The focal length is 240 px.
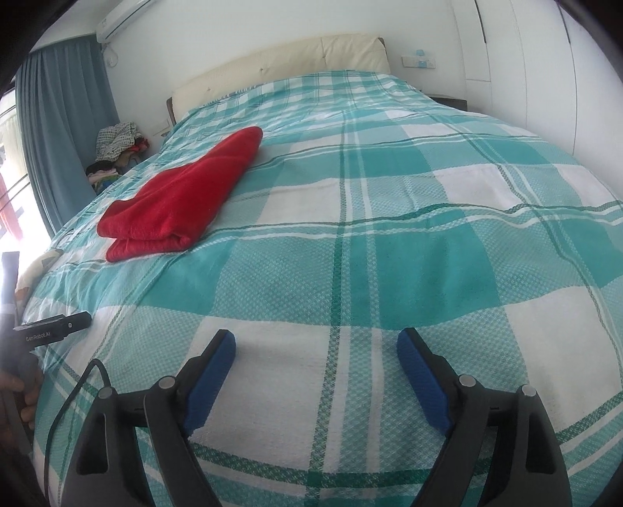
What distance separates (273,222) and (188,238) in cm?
8.1

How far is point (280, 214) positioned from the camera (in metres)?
0.212

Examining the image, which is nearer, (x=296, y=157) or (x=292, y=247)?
(x=292, y=247)

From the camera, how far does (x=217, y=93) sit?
1265 millimetres

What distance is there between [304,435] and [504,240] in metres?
0.165

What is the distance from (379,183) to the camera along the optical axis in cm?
21.6

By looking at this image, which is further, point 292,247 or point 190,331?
point 292,247

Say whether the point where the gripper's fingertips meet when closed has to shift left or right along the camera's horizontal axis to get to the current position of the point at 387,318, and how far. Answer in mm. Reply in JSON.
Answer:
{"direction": "right", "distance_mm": 35}

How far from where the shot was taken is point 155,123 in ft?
5.154

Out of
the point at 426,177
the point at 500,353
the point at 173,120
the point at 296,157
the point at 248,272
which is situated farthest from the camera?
the point at 173,120

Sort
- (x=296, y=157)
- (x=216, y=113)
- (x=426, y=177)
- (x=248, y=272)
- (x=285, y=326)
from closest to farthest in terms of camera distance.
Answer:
(x=285, y=326)
(x=248, y=272)
(x=426, y=177)
(x=296, y=157)
(x=216, y=113)

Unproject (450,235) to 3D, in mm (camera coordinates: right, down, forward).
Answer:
(94, -23, 145)

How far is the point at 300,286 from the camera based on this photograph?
139mm

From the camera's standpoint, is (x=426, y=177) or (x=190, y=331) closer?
(x=190, y=331)

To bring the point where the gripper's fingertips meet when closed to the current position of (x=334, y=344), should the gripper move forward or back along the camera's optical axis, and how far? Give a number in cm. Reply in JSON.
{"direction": "back", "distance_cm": 2.4}

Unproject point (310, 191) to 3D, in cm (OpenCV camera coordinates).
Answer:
(-0.3, -7.7, 23.3)

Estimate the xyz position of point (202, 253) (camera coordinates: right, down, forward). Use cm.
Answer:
(-9.3, -1.2, 18.5)

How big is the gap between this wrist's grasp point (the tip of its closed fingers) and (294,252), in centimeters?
6.0

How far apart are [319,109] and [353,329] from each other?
1004mm

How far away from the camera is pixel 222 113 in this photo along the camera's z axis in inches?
47.42

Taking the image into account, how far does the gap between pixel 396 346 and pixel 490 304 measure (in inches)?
2.18

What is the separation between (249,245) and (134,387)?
0.429ft

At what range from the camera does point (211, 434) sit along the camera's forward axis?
3.09 inches

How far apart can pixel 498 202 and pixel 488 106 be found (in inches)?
66.20

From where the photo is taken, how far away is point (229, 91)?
124.5 cm

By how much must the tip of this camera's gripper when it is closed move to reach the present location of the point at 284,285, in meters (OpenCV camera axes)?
(-0.019, -0.026, 0.013)

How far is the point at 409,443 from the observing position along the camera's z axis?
65 millimetres
